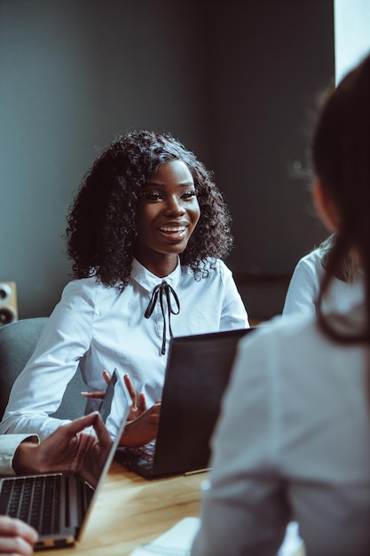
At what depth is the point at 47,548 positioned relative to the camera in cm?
89

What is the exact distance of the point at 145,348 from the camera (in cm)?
167

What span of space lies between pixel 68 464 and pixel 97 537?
251mm

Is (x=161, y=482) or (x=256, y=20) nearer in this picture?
(x=161, y=482)

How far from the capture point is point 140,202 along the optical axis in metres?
1.75

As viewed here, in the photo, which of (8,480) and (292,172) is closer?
(8,480)

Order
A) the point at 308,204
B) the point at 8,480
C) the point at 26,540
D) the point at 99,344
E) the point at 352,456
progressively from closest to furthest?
the point at 352,456, the point at 26,540, the point at 8,480, the point at 99,344, the point at 308,204

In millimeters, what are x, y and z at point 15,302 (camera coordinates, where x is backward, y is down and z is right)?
(-3424, 131, -907)

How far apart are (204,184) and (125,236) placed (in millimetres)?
331

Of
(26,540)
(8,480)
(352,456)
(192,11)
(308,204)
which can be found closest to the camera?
(352,456)

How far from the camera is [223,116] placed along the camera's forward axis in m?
4.02

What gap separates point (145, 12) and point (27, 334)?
2.68 metres

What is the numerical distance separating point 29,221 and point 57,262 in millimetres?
276

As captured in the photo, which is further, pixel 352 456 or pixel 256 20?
pixel 256 20

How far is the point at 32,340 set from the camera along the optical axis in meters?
1.81

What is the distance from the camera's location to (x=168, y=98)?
3.96 metres

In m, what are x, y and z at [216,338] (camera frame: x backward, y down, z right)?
(-1.05, 0.10, 0.05)

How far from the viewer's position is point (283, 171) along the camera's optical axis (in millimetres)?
3596

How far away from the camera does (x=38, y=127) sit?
3.53 metres

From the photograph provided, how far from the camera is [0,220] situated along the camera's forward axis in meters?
3.44

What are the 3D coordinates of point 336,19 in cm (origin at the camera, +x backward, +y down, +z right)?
(-322, -130, 76)

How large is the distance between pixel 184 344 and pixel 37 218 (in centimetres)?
269

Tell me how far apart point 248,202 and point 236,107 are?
59cm
